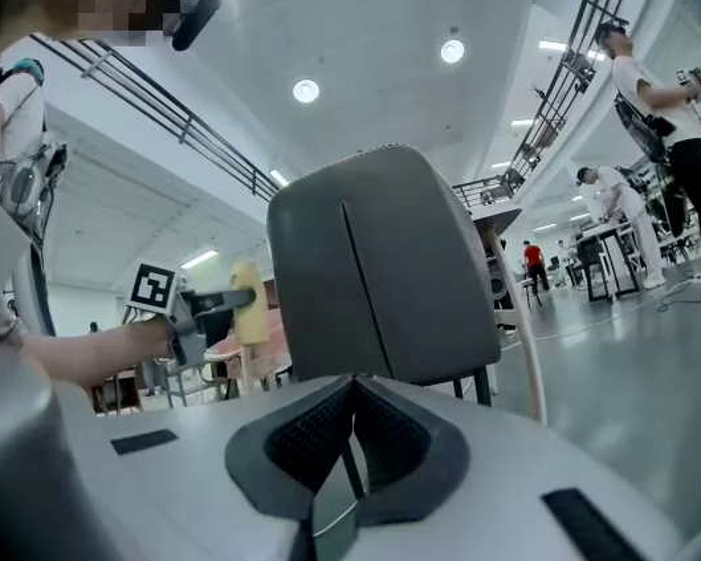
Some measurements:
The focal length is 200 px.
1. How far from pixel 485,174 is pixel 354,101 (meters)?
7.196
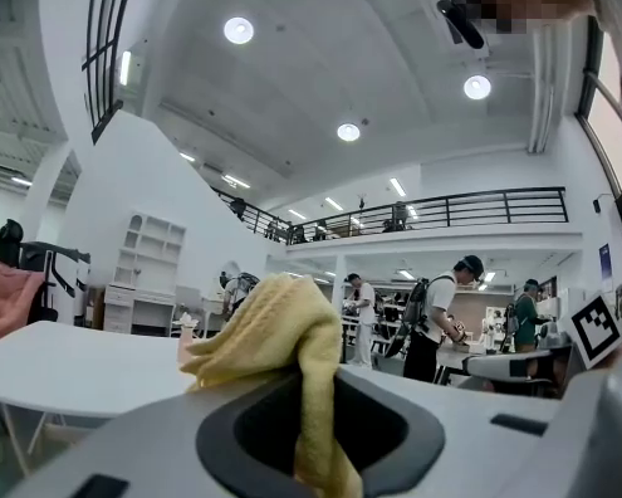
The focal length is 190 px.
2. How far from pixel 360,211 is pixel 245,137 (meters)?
4.887
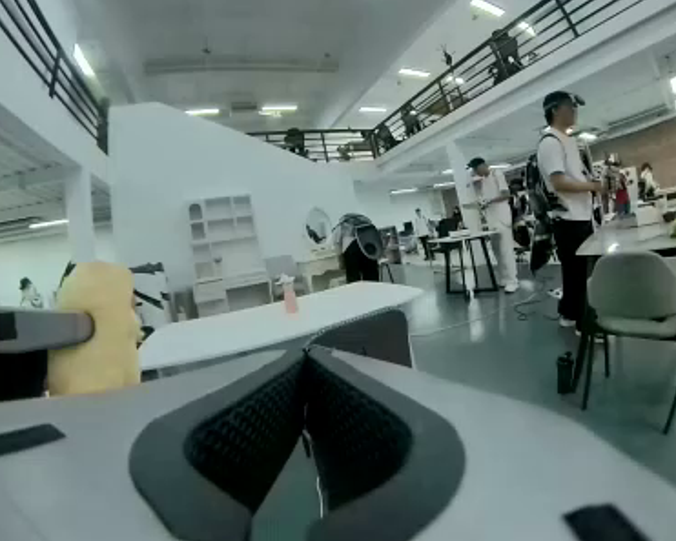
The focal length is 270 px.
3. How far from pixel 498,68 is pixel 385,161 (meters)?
3.651
